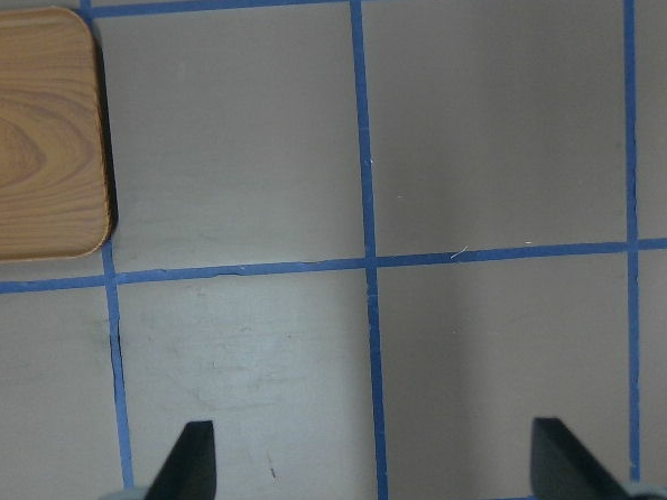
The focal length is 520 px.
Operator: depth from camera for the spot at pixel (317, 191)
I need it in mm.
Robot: 472 millimeters
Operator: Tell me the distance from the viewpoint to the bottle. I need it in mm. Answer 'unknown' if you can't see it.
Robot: unknown
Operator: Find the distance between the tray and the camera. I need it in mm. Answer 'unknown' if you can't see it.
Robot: 464 millimeters
